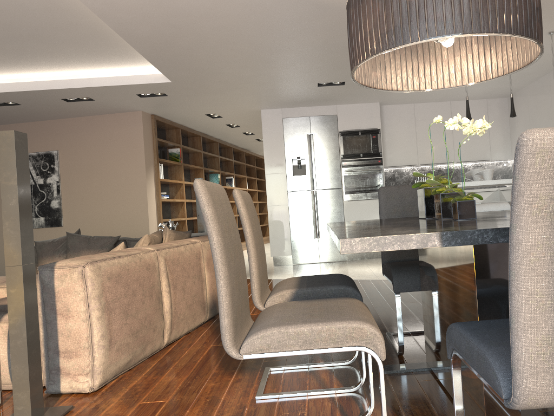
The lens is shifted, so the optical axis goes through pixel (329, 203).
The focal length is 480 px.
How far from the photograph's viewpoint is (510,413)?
5.20 feet

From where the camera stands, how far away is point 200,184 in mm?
1494

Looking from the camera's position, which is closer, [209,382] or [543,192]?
[543,192]

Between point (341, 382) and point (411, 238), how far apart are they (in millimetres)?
1330

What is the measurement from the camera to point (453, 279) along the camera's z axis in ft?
6.11

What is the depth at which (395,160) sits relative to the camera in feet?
25.9

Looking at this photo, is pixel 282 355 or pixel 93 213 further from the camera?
pixel 93 213

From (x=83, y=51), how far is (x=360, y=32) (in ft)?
14.0

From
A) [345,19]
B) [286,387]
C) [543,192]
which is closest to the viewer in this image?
[543,192]

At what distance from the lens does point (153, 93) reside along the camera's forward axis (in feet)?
20.6

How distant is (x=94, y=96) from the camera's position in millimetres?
6133

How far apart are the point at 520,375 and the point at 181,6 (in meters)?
3.69

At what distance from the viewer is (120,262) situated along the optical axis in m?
2.66

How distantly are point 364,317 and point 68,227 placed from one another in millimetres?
7038

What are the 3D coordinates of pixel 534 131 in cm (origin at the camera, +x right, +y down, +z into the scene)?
(39, -14, 90)

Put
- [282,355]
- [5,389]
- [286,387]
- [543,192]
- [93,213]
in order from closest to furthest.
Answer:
[543,192]
[282,355]
[286,387]
[5,389]
[93,213]

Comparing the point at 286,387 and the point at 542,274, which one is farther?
the point at 286,387

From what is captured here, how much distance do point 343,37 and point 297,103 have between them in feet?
9.11

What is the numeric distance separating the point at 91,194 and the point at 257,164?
270 inches

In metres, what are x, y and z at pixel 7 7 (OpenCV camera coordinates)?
(-2.66, -1.62, 3.94)

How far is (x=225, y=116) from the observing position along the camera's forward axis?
7907 millimetres

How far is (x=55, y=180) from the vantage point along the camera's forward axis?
7.27 meters

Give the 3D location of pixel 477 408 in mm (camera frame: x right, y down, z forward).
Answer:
(517, 713, 1659)
